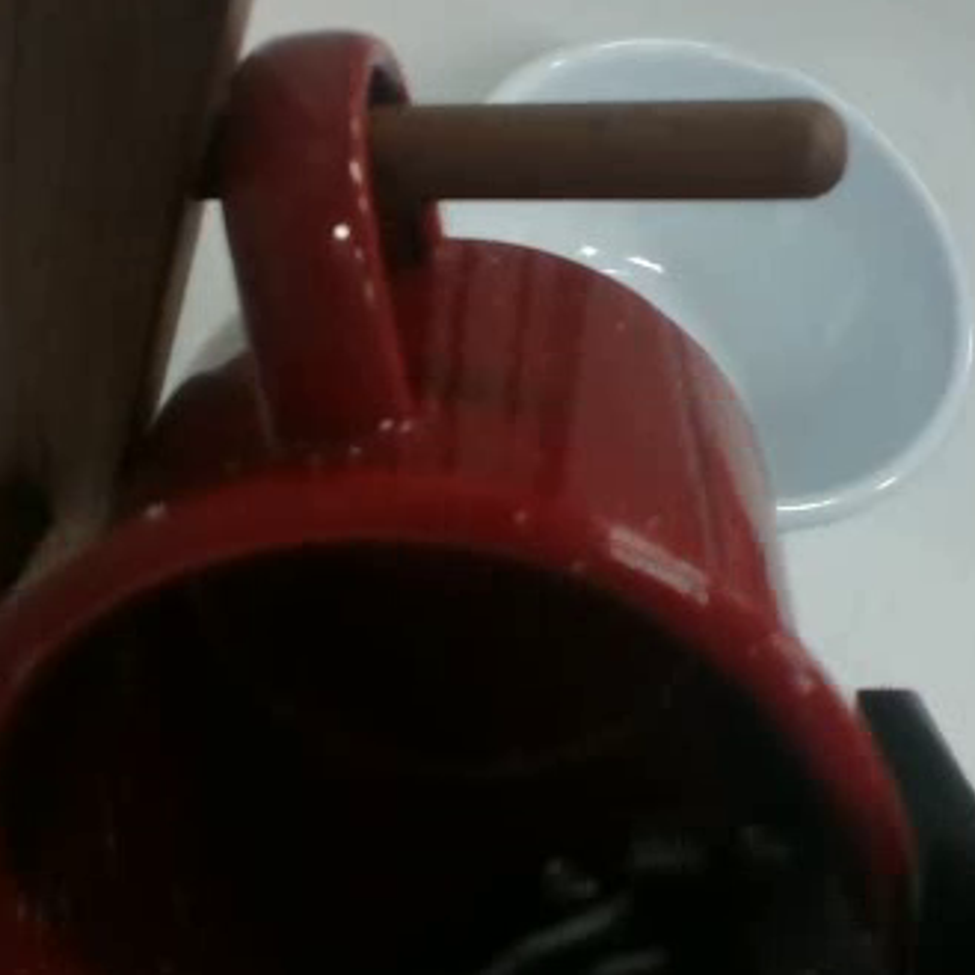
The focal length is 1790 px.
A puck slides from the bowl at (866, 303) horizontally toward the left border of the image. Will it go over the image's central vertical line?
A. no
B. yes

B. yes

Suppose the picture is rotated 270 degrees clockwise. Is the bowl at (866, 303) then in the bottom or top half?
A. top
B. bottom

A. top

